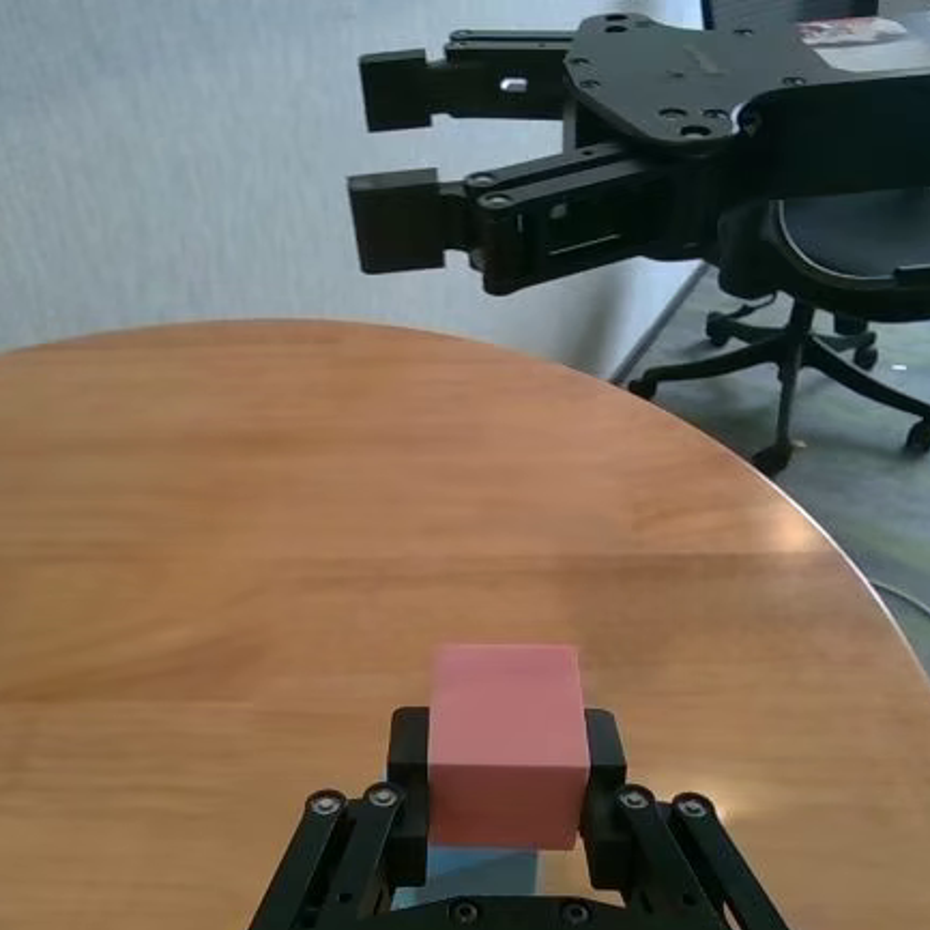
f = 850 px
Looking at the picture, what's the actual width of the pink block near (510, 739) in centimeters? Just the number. 2.9
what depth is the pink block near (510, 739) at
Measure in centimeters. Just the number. 15.6
